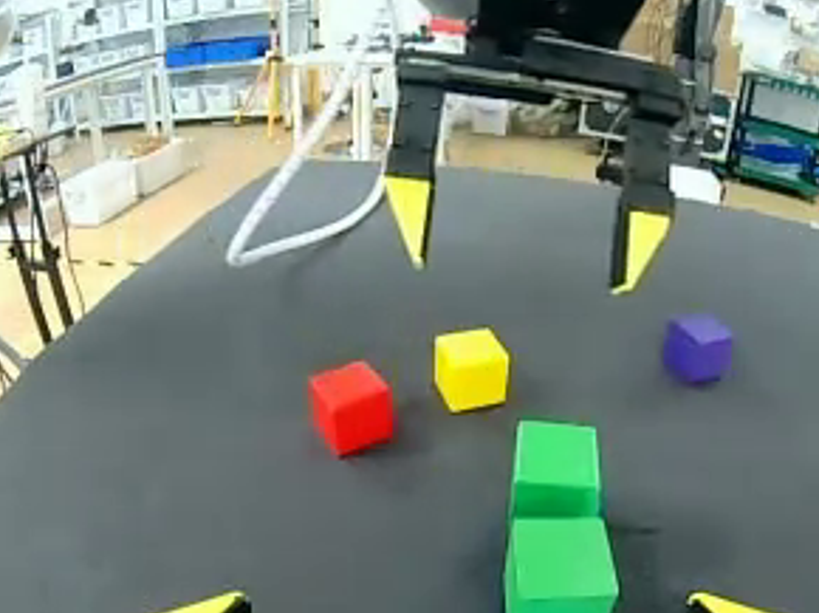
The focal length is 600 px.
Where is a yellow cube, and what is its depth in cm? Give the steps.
Location: (467, 357)
Edge pixels: (471, 331), (471, 408)
Size in the image = 408 - 331 = 77 px
Actual size ≈ 4.0 cm
Distance from the camera = focal length * actual size / size in the image = 600 * 4.0 / 77 = 31.2 cm
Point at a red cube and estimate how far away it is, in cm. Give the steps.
Location: (348, 399)
Edge pixels: (340, 369), (366, 447)
Size in the image = sqrt((366 - 340)^2 + (447 - 369)^2) = 82 px
Actual size ≈ 4.0 cm
Distance from the camera = focal length * actual size / size in the image = 600 * 4.0 / 82 = 29.3 cm
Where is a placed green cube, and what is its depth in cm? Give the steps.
Location: (557, 572)
Edge pixels: (506, 580), (617, 580)
Size in the image = 617 - 506 = 111 px
Actual size ≈ 3.2 cm
Distance from the camera = focal length * actual size / size in the image = 600 * 3.2 / 111 = 17.3 cm
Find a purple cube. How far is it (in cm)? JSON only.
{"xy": [701, 346], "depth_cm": 33.5}
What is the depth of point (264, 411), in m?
0.303
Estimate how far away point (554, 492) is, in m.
0.200
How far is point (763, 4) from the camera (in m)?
3.259
